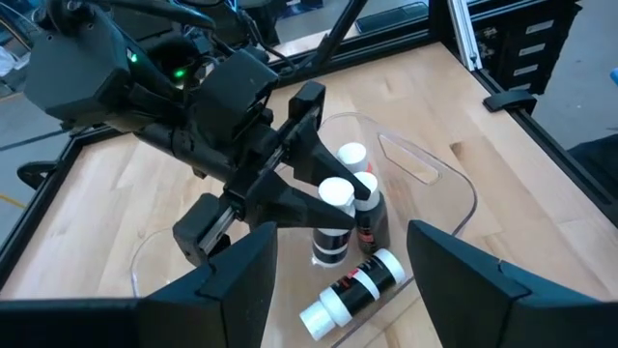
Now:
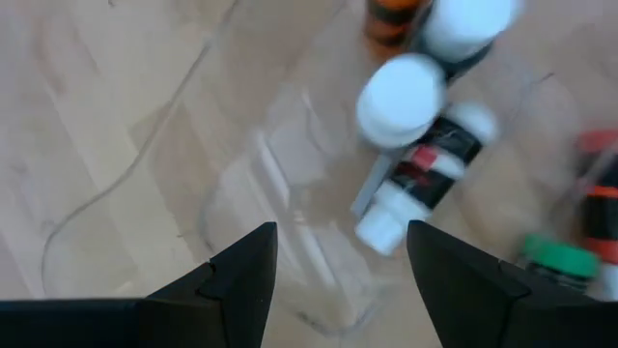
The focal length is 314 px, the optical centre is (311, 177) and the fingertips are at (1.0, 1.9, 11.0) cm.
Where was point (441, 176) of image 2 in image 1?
[363, 287]
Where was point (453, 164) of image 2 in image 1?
[370, 284]
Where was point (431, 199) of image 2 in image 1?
[353, 305]
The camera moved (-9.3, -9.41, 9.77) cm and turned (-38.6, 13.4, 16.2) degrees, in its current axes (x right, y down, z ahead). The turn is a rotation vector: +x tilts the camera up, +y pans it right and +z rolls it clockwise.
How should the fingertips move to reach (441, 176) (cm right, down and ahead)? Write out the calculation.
Match in image 1: (363, 287)
Lens distortion: small
Corrected for the turn = (363, 287) rotated by (38.6, -13.4, -16.2) degrees = (285, 61)
Disparity in x = 285 - 441 = -156 px
Pixels from centre = 285 - 311 = -26 px
Depth = (focal length * move right - pixels from centre * move ahead) / disparity = (314 * (-9.3) - (-26) * 9.77) / (-156) = (-2920.2 - (-254.02)) / (-156) = -2666.18 / (-156) = 17.1 cm
Right of the camera = (x - centre x) * depth / focal length = (441 - 311) * 17.1 / 314 = 7.1 cm
Down from the camera = (y - centre y) * depth / focal length = (176 - 177) * 17.1 / 314 = -0.1 cm
Offset = (right, down, depth) - fingertips = (7.1, -0.1, 17.1) - (1.0, 1.9, 11.0) = (6.1, -2.0, 6.1) cm
Between the fingers? no
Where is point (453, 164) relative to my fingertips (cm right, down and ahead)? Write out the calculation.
Match in image 1: (370, 284)
Lens distortion: small
Corrected for the turn = (370, 284) rotated by (38.6, -13.4, -16.2) degrees = (291, 56)
Disparity in x = 291 - 453 = -162 px
Pixels from centre = 291 - 311 = -20 px
Depth = (focal length * move right - pixels from centre * move ahead) / disparity = (314 * (-9.3) - (-20) * 9.77) / (-162) = (-2920.2 - (-195.4)) / (-162) = -2724.8 / (-162) = 16.8 cm
Right of the camera = (x - centre x) * depth / focal length = (453 - 311) * 16.8 / 314 = 7.6 cm
Down from the camera = (y - centre y) * depth / focal length = (164 - 177) * 16.8 / 314 = -0.7 cm
Offset = (right, down, depth) - fingertips = (7.6, -0.7, 16.8) - (1.0, 1.9, 11.0) = (6.6, -2.6, 5.8) cm
Between the fingers? no
